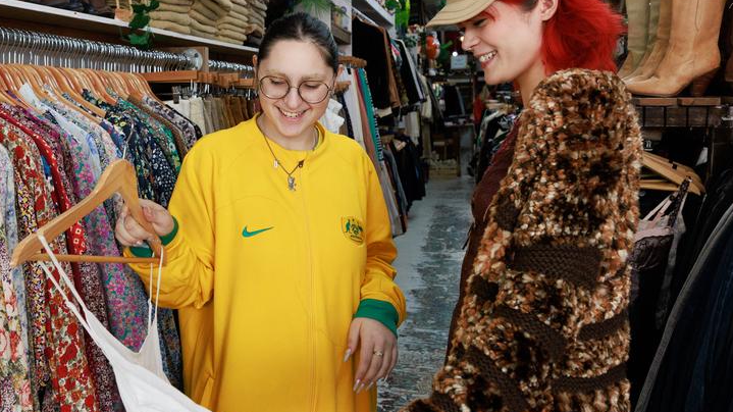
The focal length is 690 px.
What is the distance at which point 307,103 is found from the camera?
5.67 feet

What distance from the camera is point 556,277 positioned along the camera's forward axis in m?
1.03

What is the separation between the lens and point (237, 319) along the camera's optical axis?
1693 mm

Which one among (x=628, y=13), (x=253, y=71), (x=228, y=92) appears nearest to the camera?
(x=628, y=13)

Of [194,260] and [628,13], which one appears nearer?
[194,260]

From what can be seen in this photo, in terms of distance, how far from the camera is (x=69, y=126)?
177 centimetres

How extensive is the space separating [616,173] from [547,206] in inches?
4.5

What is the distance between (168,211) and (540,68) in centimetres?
88

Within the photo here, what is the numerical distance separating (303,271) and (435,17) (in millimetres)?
677

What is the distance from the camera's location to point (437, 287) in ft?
18.9

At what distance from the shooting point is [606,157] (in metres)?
1.06

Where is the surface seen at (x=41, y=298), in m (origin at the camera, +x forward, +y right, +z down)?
(1.53, -0.74, 0.21)

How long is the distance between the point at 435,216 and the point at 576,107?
25.5 ft

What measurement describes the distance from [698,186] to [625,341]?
1.17m

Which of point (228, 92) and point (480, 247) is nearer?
point (480, 247)

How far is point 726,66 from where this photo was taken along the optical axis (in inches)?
85.8

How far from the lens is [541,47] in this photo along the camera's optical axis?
52.2 inches

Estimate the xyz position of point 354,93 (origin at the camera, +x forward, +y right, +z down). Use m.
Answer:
(4.86, -0.09, -0.80)

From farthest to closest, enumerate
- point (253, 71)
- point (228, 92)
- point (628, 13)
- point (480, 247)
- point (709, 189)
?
point (253, 71) > point (228, 92) > point (628, 13) > point (709, 189) > point (480, 247)

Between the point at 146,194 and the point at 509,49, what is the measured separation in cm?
119

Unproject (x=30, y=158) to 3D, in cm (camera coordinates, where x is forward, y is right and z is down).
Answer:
(154, -79, -11)

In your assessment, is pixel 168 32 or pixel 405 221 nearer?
pixel 168 32

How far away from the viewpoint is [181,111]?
2674 millimetres
